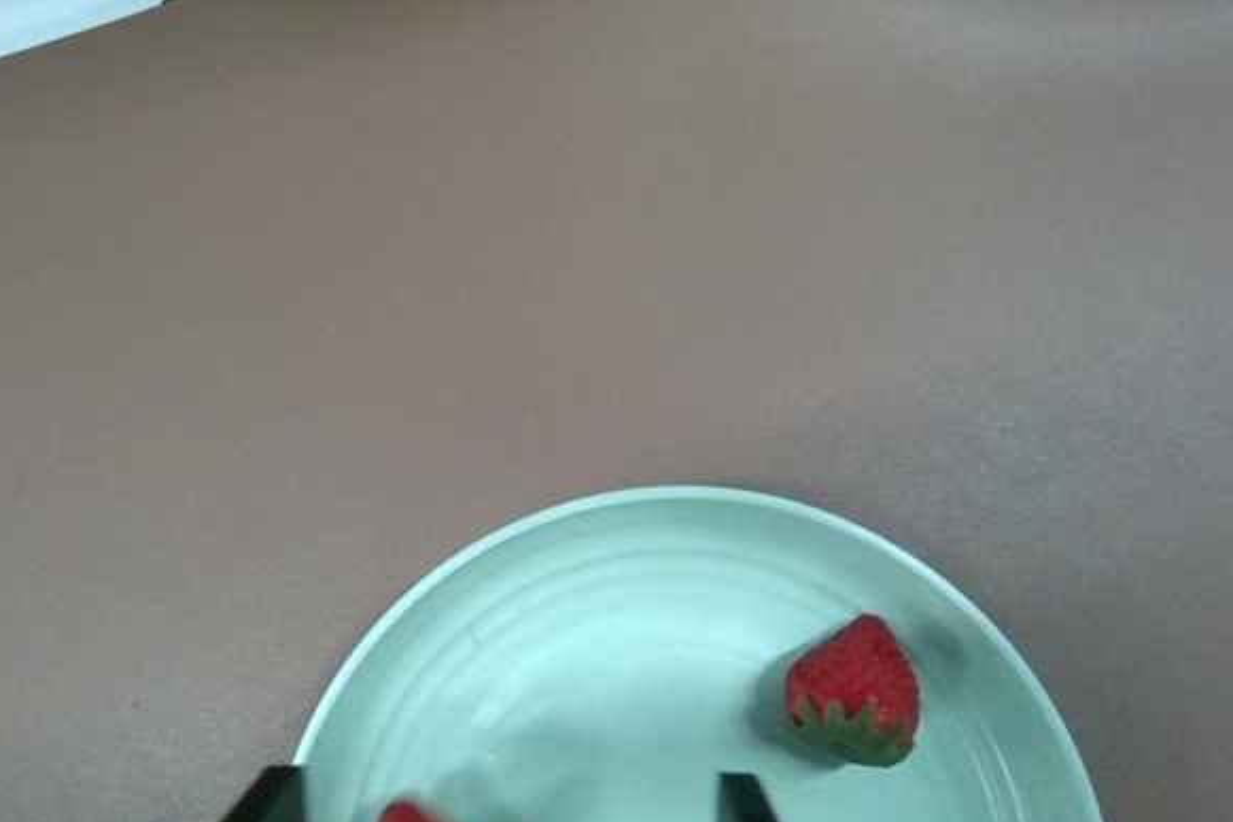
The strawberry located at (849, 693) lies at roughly 7.6 inches from the camera.
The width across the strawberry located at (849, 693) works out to 1.2 inches.
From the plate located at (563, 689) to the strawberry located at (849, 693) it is 2.8 inches.
